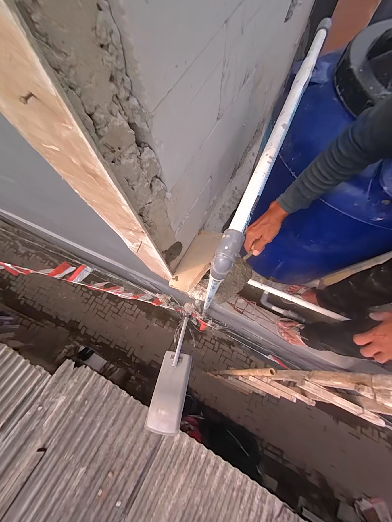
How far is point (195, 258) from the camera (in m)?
0.884
